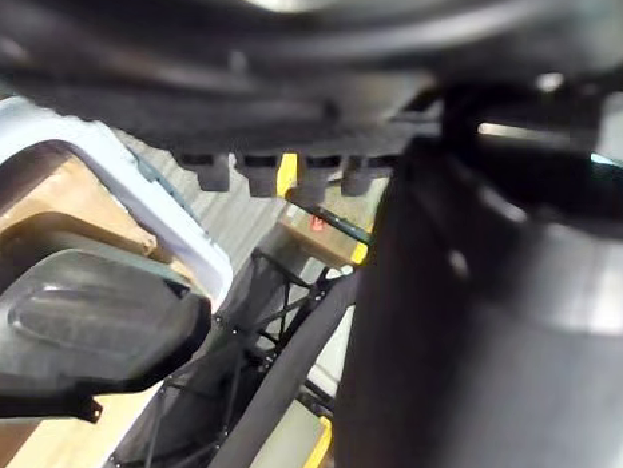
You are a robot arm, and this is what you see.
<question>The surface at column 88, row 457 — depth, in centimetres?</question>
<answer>46.5 cm</answer>
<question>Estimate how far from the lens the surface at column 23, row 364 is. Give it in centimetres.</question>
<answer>30.2 cm</answer>
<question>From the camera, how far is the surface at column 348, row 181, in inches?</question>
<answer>4.7 in</answer>
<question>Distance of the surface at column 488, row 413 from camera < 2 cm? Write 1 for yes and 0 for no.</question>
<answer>0</answer>
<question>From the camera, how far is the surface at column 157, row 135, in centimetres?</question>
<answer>6.6 cm</answer>
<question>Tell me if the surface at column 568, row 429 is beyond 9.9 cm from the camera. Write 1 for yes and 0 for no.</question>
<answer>0</answer>
